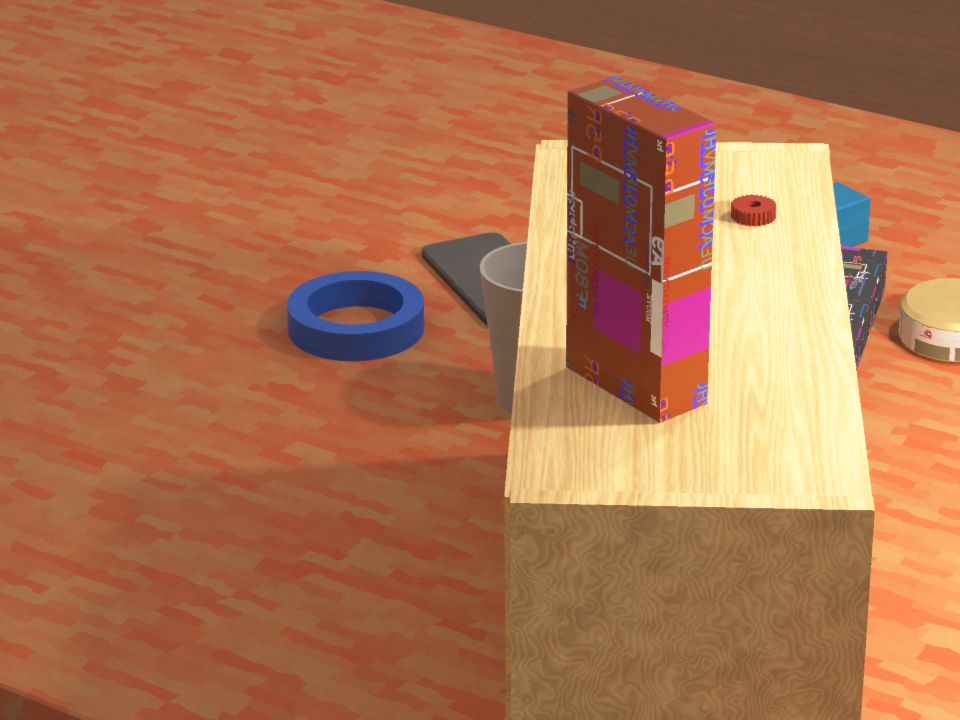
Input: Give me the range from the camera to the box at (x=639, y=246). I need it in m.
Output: 1.58 metres
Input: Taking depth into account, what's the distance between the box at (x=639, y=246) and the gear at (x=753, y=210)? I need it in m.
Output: 0.27 metres
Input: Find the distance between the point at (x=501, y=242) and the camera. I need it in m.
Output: 2.37 metres
